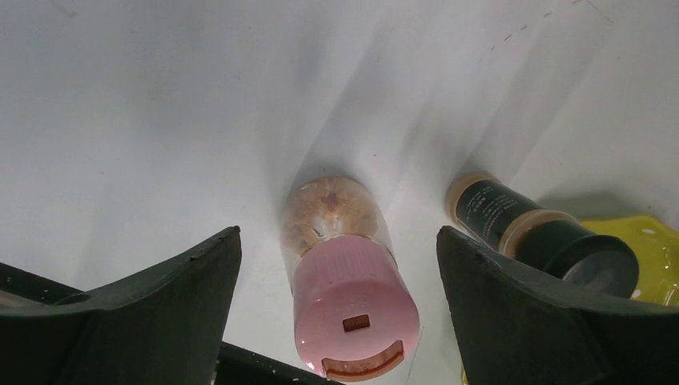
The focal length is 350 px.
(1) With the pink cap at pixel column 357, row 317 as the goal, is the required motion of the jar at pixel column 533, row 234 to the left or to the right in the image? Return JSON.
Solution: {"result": "left"}
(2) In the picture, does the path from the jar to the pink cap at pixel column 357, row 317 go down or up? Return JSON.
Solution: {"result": "down"}
